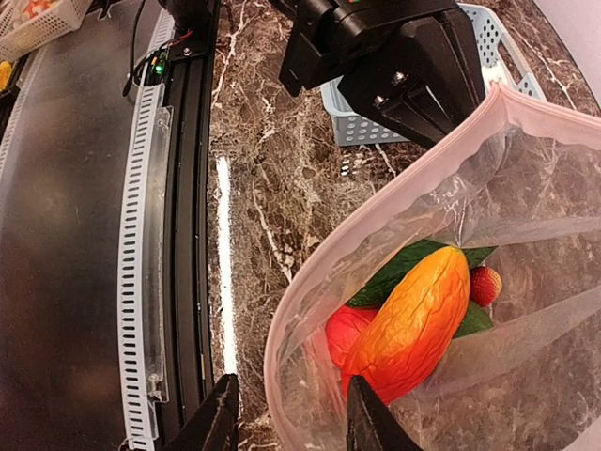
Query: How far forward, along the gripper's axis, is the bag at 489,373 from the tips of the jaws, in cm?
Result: Around 13.8 cm to go.
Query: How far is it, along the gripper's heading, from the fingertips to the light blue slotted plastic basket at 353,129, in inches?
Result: Roughly 11.8 in.
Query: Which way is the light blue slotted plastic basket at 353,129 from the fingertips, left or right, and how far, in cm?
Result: About 6.8 cm right, I think.
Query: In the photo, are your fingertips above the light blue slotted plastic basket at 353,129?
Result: No.
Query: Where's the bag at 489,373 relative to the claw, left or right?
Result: Right, judging by the image.
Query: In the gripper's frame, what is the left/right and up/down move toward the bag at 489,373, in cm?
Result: It's 23.3 cm right and 20.0 cm down in the gripper's frame.
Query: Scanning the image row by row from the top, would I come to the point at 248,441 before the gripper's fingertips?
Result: No.
